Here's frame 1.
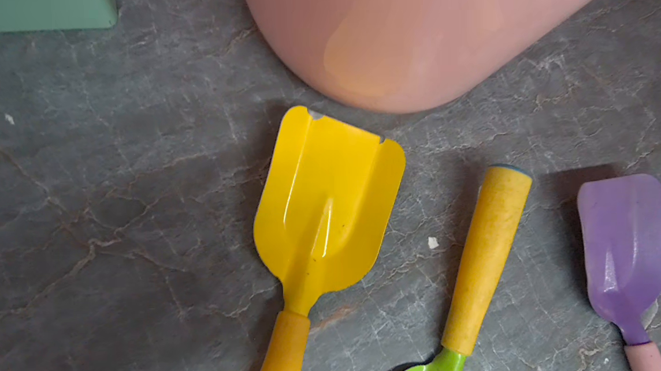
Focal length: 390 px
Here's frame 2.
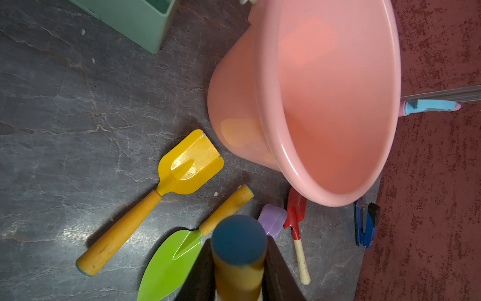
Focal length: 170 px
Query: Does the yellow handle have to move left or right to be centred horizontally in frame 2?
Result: right
